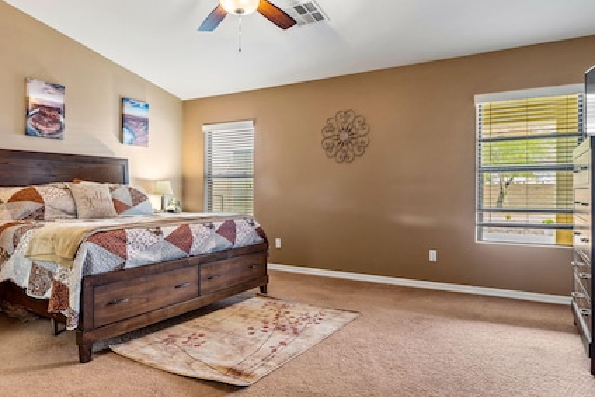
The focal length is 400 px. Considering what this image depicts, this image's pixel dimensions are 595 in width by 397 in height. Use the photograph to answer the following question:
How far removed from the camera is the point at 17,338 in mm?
2842

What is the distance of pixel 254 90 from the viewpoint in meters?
5.60

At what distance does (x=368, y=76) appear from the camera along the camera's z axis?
4.85 metres

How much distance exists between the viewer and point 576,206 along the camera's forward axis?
300cm

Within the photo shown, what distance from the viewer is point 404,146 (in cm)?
464

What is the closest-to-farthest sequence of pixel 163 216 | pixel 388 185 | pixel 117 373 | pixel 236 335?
pixel 117 373, pixel 236 335, pixel 163 216, pixel 388 185

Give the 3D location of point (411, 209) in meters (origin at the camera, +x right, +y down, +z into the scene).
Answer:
(1.28, 0.12, 4.61)

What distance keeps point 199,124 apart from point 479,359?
4.85m

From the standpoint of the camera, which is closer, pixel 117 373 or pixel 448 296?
pixel 117 373

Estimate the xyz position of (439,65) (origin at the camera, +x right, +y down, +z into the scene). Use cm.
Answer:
(154, -145, 445)

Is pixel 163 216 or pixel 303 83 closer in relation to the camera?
pixel 163 216

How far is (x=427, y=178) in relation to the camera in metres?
4.54

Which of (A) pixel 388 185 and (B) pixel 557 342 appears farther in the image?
(A) pixel 388 185

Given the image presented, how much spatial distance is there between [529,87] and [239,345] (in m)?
3.64

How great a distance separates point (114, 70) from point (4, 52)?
1300 mm

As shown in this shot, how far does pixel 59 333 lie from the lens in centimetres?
295

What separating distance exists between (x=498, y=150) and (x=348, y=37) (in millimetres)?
1952

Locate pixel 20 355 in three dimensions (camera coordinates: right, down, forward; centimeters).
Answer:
(-182, 103, 255)

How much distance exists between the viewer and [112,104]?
201 inches

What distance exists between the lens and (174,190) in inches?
242

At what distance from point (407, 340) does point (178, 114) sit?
15.7 feet

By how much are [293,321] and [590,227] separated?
2111 millimetres

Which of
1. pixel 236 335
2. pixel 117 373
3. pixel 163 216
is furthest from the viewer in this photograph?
pixel 163 216
